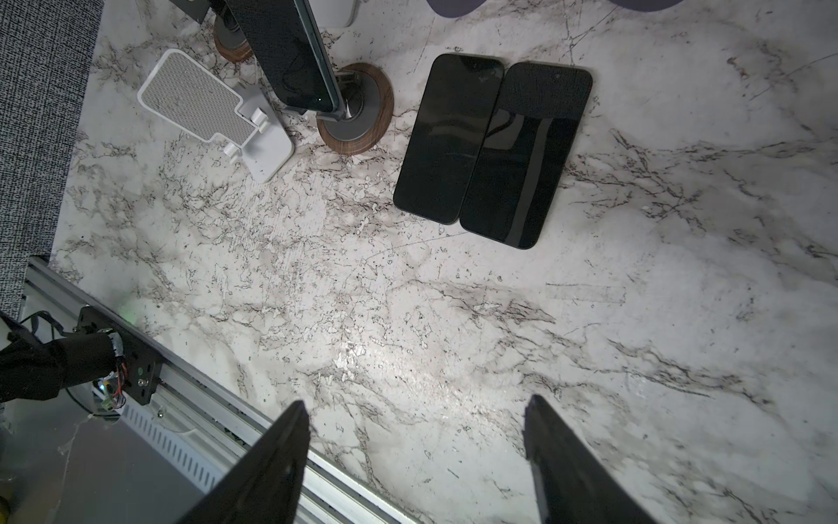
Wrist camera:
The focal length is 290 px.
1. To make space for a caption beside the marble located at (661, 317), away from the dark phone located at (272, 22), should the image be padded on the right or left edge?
right
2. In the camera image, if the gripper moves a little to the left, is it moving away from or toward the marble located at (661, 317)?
away from
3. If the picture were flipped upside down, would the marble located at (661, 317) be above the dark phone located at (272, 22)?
yes
